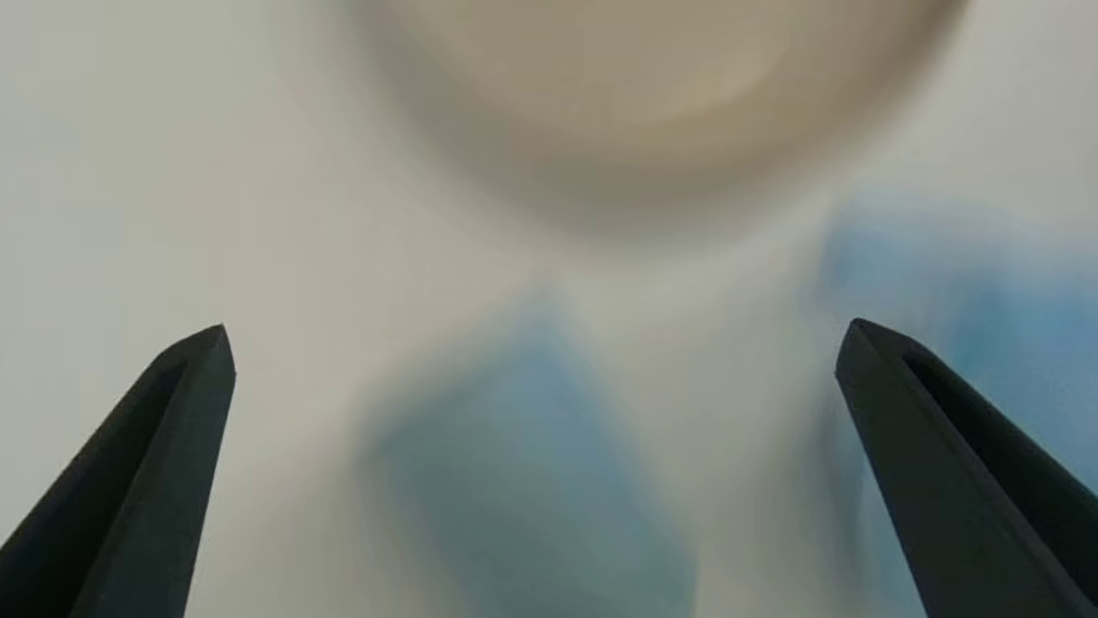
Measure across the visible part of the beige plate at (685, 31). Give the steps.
Real size ~ 18.9 cm
Edges: (410, 33), (945, 33)
Size in pixels = 945 - 410 = 535 px
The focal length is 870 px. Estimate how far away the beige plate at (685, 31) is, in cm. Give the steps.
Distance from the camera = focal length * real size / size in pixels = 870 * 18.9 / 535 = 30.7 cm
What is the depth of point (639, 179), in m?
0.302
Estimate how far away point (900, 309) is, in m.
0.307
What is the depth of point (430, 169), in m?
0.299
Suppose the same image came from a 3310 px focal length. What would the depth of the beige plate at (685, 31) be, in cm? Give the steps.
Distance from the camera = focal length * real size / size in pixels = 3310 * 18.9 / 535 = 116.9 cm
